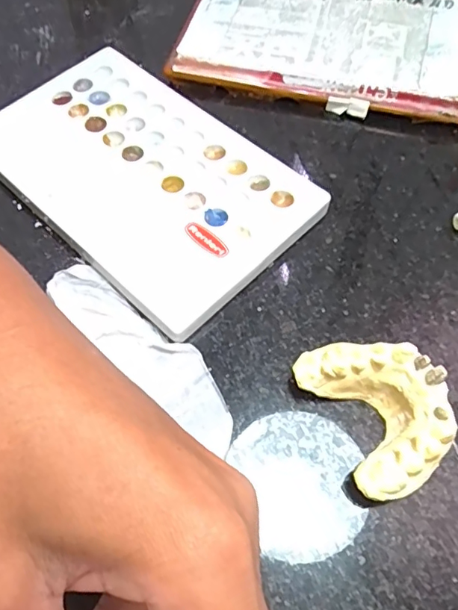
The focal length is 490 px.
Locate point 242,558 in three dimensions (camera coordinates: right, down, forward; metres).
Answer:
(0.003, 0.055, 0.104)

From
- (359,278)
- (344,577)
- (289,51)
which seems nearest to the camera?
(344,577)

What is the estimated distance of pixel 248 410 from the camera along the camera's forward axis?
183mm

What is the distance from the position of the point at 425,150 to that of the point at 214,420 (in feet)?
0.554

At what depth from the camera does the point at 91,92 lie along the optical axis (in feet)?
0.824

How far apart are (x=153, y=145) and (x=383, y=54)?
127mm

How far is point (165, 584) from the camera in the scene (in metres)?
0.098

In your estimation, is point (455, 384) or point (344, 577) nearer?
point (344, 577)

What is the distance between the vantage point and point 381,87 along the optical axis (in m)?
0.253

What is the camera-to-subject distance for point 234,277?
0.201 metres

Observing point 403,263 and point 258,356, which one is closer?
point 258,356

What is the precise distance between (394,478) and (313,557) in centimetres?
3.7

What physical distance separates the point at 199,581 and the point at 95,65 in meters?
0.253

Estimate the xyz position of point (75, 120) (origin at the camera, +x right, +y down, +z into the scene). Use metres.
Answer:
(-0.076, -0.090, 0.244)

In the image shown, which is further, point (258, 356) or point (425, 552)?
point (258, 356)

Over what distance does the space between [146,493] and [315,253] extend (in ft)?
0.468

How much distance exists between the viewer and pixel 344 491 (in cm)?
17.0

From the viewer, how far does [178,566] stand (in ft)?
0.321

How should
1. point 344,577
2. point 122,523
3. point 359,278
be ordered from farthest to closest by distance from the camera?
point 359,278 → point 344,577 → point 122,523

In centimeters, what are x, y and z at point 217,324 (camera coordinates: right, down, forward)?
(-0.5, 0.8, 20.1)

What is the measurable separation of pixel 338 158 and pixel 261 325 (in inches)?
3.88

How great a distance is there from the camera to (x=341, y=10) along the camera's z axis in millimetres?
280

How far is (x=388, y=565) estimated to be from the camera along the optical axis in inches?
6.23
